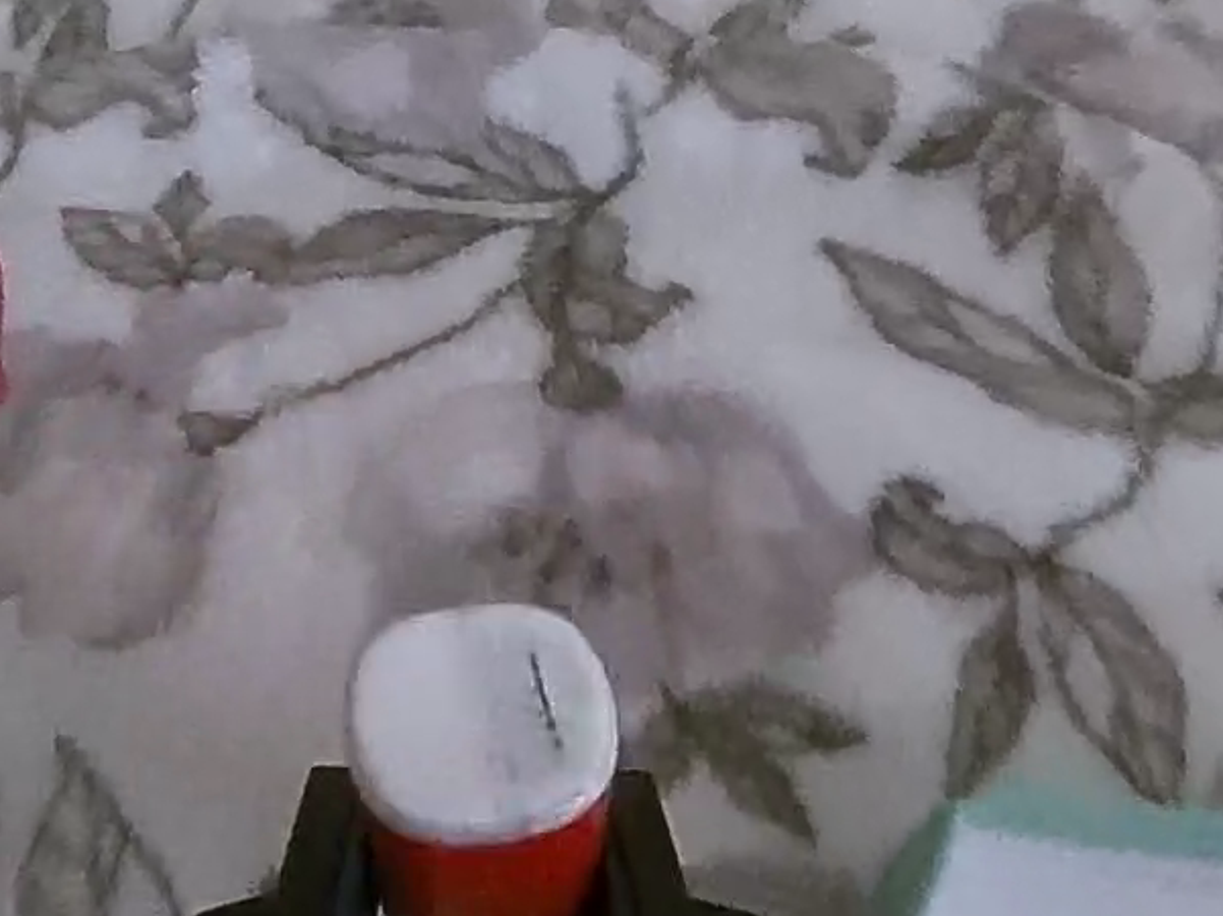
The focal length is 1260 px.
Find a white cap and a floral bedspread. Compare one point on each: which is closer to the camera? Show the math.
White cap: at (481, 717), depth ≈ 9.4 cm
Floral bedspread: at (1012, 241), depth ≈ 20.1 cm
Depths: 9.4 < 20.1
Closer: white cap
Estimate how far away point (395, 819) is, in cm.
9.1
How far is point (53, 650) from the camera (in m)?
0.190
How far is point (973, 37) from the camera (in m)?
0.229
